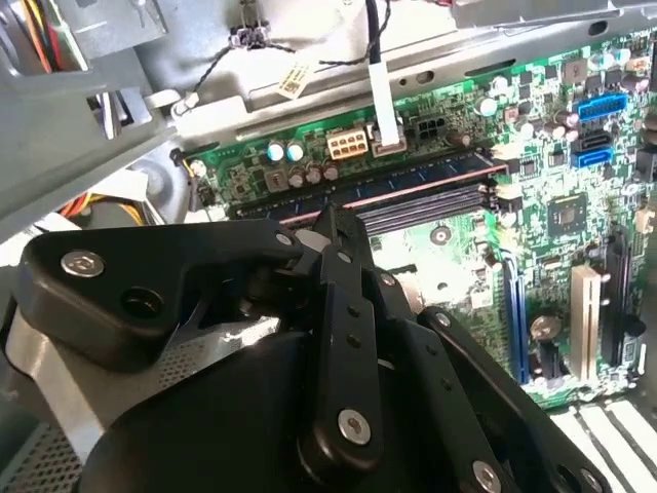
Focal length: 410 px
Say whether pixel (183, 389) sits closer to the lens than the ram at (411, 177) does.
yes

